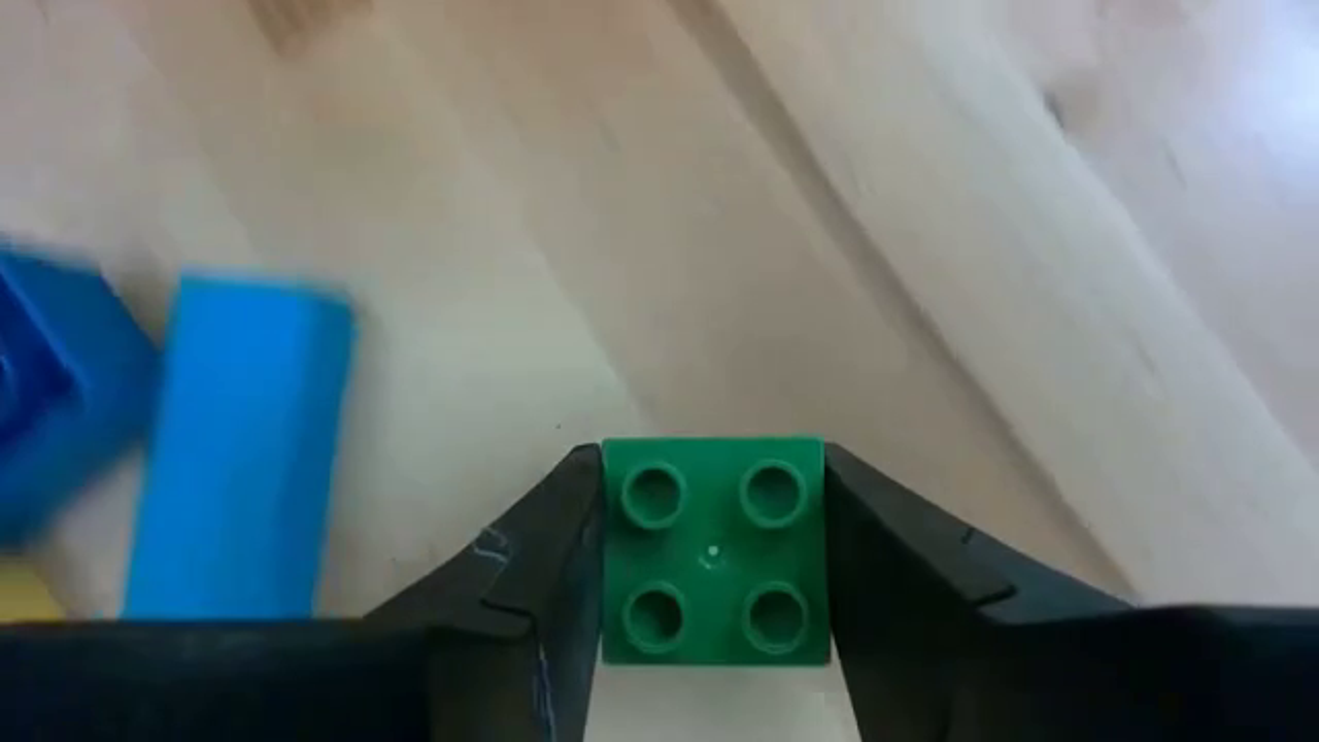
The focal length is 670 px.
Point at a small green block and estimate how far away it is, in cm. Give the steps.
Pixel: (716, 588)
Endpoints: (716, 440), (716, 664)
Apparent span = 664 - 440 = 224 px
True span ≈ 3.0 cm
Depth = focal length × true span / apparent span = 670 × 3.0 / 224 = 9.0 cm
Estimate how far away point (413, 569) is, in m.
0.119
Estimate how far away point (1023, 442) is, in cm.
11.4
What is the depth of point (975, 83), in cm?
11.9
